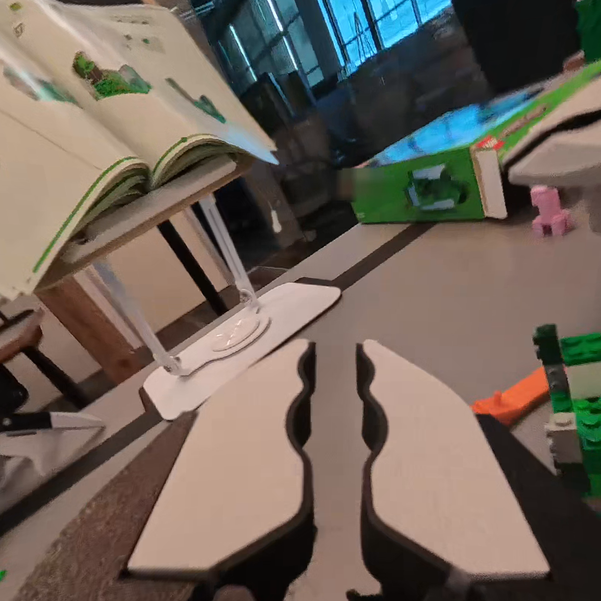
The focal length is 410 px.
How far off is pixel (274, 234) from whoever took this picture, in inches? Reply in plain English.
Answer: Pixel (274, 234) appears at a camera distance of 168 in.
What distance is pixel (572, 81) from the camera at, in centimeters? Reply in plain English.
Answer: Pixel (572, 81) appears at a camera distance of 46 cm.
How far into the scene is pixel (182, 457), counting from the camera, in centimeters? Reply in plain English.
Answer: Pixel (182, 457) is at a depth of 8 cm.
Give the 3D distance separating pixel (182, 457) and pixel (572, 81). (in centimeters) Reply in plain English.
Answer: From pixel (182, 457) to pixel (572, 81) it is 55 cm.
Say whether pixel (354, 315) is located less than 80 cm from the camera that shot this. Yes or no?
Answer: yes
